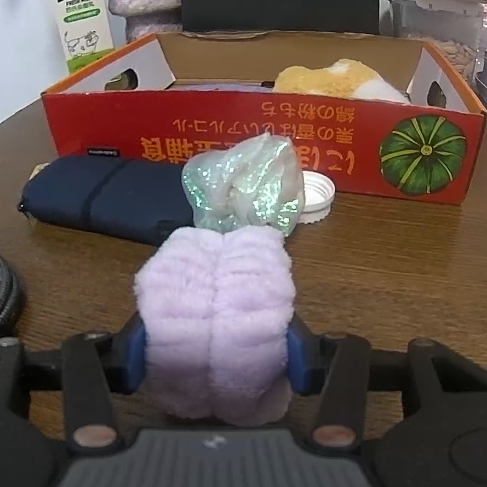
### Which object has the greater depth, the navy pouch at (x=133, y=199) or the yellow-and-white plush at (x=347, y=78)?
The yellow-and-white plush.

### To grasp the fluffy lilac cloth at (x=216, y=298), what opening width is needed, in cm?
~4.1 centimetres.

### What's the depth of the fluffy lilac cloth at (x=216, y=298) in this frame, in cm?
~12.0 centimetres.

